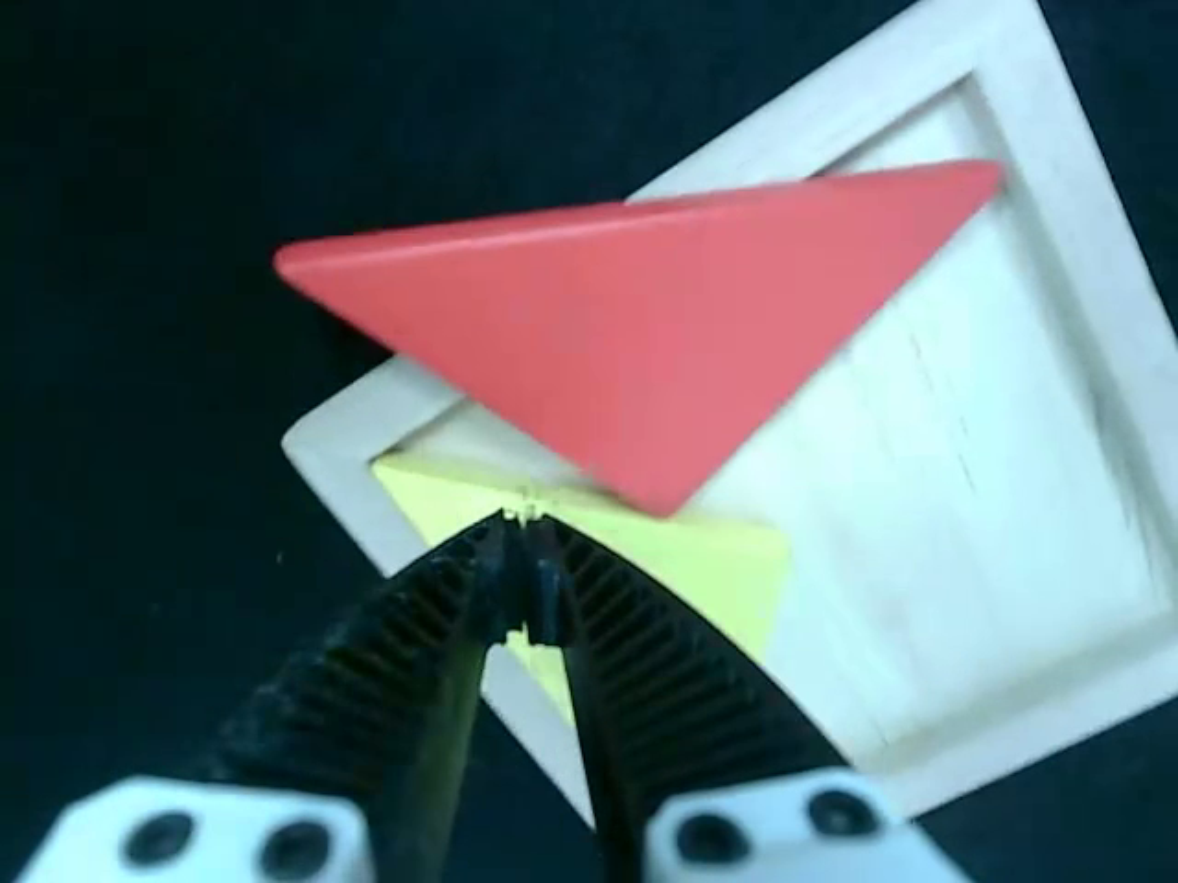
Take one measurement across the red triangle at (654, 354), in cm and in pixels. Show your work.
Physical size ~ 4.7 cm
Edges: (636, 203), (673, 510)
Size in pixels = sqrt((673 - 636)**2 + (510 - 203)**2) = 309 px
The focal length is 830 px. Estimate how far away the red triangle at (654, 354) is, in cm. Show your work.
Depth = focal length * physical size / size in pixels = 830 * 4.7 / 309 = 12.6 cm
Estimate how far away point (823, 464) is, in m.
0.139
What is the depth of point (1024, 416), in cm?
13.7
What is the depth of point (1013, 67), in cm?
11.1
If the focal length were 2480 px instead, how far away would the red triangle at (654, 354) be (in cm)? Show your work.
Depth = focal length * physical size / size in pixels = 2480 * 4.7 / 309 = 37.7 cm
